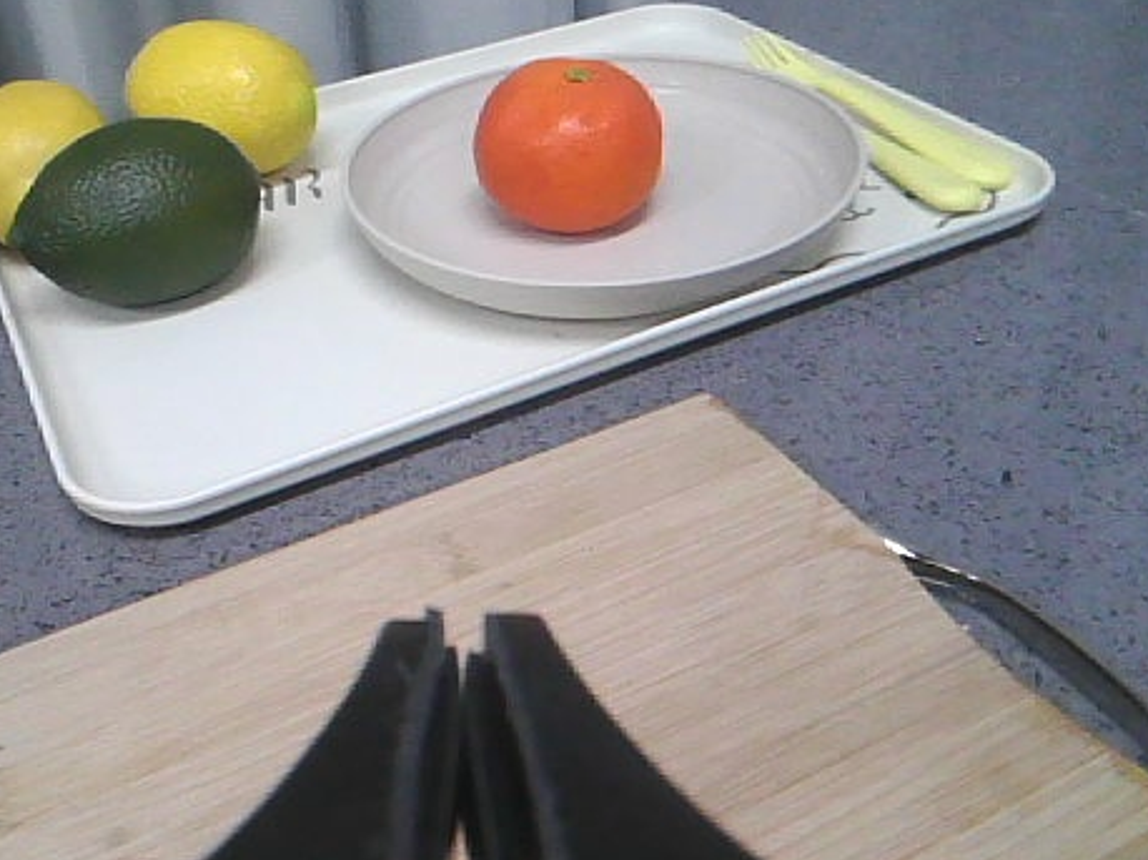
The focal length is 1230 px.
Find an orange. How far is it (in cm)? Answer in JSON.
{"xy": [567, 129], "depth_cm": 43.8}
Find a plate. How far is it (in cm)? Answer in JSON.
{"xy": [763, 176], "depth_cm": 50.7}
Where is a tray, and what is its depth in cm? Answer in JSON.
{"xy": [189, 409], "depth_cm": 40.6}
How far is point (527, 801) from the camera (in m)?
0.087
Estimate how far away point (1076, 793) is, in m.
0.250
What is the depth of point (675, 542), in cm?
31.7
